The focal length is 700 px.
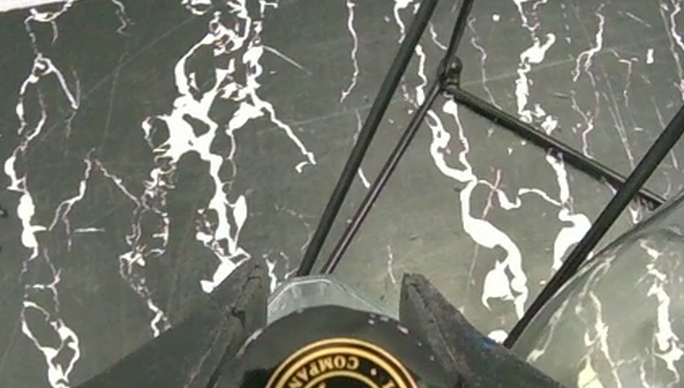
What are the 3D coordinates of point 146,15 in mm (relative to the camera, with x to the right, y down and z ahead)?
(-112, -102, 401)

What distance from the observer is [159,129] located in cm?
38.4

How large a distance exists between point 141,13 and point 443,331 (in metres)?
0.346

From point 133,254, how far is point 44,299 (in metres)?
0.051

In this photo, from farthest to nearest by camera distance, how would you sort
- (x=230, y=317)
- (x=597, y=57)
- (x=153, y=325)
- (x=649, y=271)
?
(x=597, y=57) → (x=153, y=325) → (x=649, y=271) → (x=230, y=317)

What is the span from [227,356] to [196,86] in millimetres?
307

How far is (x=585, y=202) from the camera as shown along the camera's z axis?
14.36 inches

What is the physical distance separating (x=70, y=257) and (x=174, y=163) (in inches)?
2.88

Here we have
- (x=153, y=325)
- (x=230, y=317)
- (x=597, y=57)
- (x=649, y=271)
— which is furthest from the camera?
(x=597, y=57)

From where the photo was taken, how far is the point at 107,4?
40.4 centimetres

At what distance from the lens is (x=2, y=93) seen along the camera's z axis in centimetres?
39.2

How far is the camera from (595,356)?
201mm

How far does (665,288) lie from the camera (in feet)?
0.624

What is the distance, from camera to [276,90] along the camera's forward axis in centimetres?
38.7

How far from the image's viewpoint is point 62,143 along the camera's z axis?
1.258 ft

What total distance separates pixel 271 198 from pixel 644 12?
0.232 meters

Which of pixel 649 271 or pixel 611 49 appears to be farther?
pixel 611 49

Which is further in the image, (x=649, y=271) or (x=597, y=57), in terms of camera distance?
(x=597, y=57)

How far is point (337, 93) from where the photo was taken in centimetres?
38.5

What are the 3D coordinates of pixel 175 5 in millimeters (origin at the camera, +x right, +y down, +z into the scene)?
(-95, -108, 402)

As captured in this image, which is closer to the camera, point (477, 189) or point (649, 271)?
point (649, 271)

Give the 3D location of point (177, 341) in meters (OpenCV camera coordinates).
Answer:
(-0.024, 0.021, 0.101)
